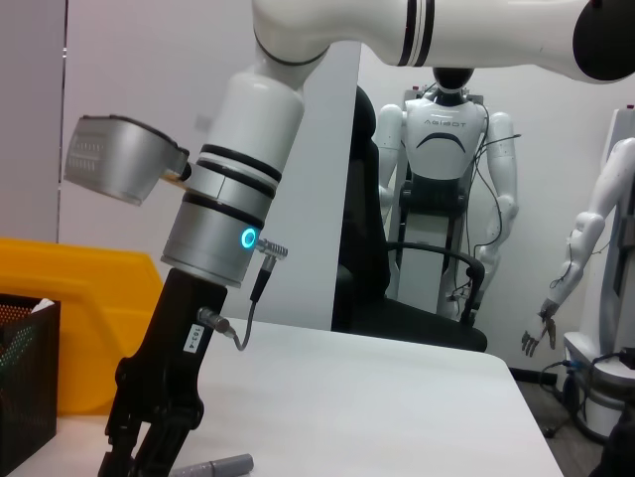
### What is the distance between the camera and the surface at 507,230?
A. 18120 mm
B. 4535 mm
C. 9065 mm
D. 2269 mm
D

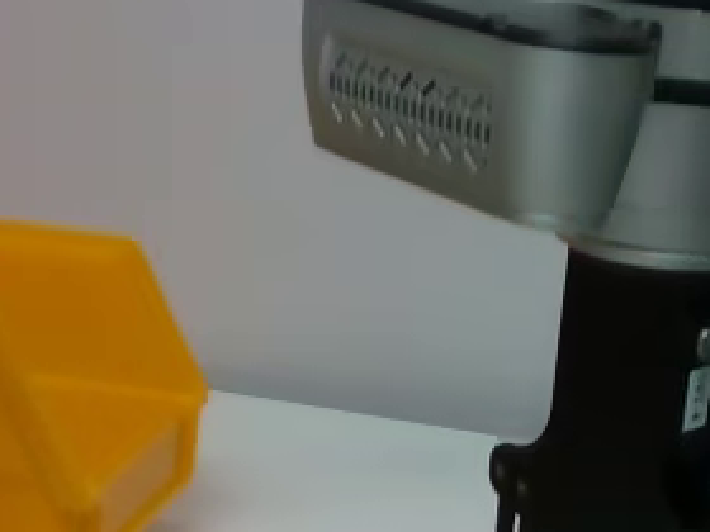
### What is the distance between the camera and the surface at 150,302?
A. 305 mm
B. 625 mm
B

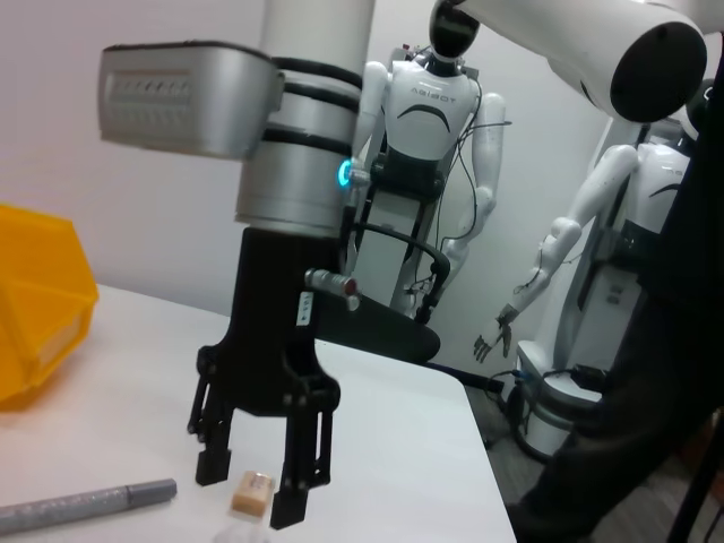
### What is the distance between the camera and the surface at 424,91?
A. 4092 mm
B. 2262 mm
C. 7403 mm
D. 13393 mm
B

